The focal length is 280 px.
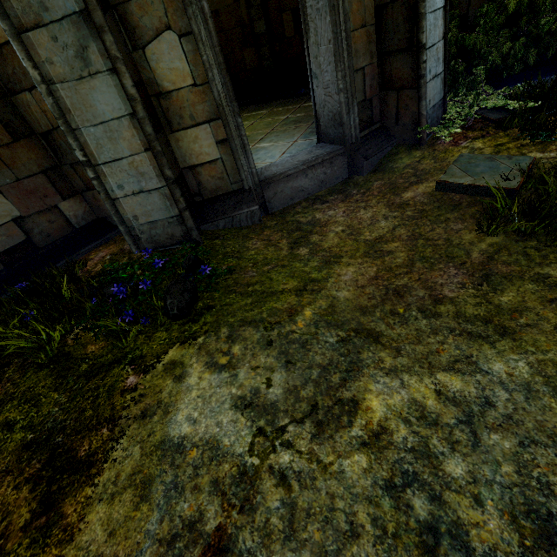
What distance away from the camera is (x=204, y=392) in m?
2.08

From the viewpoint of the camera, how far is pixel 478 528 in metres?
1.32

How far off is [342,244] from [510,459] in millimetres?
2409

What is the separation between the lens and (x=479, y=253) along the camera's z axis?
275 centimetres

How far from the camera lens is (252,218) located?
4.28 m

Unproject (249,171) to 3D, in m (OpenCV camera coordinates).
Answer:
(-0.43, -1.59, 4.15)

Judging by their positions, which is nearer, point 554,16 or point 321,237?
point 321,237

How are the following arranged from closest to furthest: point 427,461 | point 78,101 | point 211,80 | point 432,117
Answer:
1. point 427,461
2. point 78,101
3. point 211,80
4. point 432,117

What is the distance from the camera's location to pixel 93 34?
261cm

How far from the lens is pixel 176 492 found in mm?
1641

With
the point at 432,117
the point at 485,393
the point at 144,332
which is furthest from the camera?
the point at 432,117

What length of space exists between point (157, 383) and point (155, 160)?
2.47 m

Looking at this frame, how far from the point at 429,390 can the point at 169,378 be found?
193 centimetres

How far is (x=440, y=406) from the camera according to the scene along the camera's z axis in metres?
1.78

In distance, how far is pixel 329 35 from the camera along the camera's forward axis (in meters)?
3.80

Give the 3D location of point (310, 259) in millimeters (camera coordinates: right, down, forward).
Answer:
(373, -220, 3271)

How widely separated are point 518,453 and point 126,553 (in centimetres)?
217

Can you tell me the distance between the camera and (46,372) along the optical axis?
8.56 ft

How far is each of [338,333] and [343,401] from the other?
23.3 inches

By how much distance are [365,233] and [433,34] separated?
10.4ft

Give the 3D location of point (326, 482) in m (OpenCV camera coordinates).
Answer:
(0.26, 1.12, 1.53)

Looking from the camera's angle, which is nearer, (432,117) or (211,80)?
(211,80)
